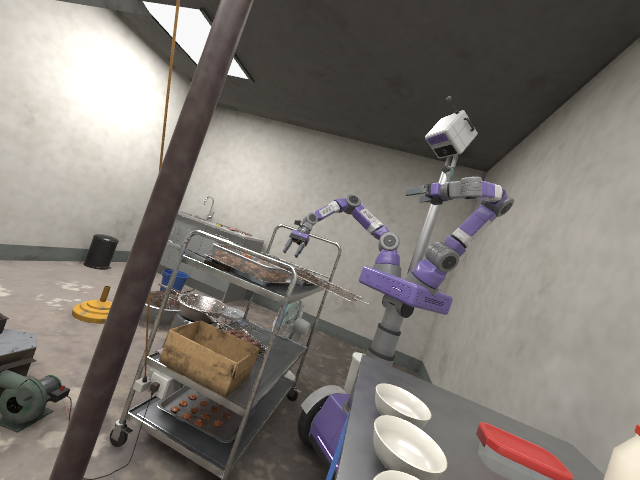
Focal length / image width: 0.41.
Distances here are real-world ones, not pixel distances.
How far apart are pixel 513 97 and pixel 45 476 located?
11.101 ft

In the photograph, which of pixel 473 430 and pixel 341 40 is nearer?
pixel 473 430

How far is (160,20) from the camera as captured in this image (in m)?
2.72

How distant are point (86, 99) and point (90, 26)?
2.184 feet

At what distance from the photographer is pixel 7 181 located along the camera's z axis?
2468 millimetres

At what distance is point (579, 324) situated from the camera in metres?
1.19

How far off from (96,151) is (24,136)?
2.020 ft

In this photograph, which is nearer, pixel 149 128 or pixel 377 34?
pixel 377 34

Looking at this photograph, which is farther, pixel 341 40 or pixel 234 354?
pixel 341 40

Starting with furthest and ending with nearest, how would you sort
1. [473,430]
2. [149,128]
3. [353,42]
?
[149,128] > [353,42] > [473,430]

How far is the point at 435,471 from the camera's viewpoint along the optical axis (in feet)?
1.50

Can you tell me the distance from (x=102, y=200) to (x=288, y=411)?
322.7 cm

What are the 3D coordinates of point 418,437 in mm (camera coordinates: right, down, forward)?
(201, 402, 563)

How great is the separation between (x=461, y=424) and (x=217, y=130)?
4.79m

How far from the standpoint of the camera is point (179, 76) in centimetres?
372.4

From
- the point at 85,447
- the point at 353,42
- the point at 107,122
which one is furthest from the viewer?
the point at 107,122

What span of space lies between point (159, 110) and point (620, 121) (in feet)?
14.34

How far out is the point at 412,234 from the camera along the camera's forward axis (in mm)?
3658

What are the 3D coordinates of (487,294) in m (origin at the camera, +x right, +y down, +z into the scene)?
(1.354, 0.440, 2.233)

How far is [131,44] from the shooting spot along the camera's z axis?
10.006 feet

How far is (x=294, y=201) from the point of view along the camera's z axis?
405.9 cm

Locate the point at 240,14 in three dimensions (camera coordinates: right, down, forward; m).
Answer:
(-0.189, -0.535, 0.656)

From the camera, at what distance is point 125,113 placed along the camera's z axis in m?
3.23
